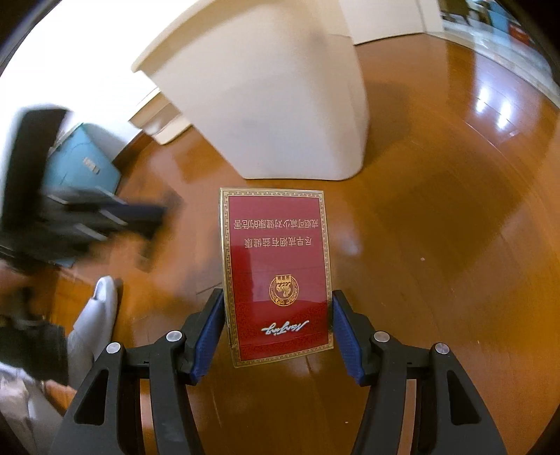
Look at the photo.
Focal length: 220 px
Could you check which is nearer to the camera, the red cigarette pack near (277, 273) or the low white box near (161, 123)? the red cigarette pack
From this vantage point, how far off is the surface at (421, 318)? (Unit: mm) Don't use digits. one hundred sixty-seven millimetres
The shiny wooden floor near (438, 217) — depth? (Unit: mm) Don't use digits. one hundred ninety-nine millimetres
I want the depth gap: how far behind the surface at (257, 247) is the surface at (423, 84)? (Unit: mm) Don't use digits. one hundred eighty-five millimetres
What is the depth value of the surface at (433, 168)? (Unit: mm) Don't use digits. two hundred twenty-four millimetres
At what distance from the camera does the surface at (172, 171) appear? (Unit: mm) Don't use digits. five hundred sixteen millimetres
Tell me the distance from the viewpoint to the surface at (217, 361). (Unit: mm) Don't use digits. two hundred thirty-one millimetres
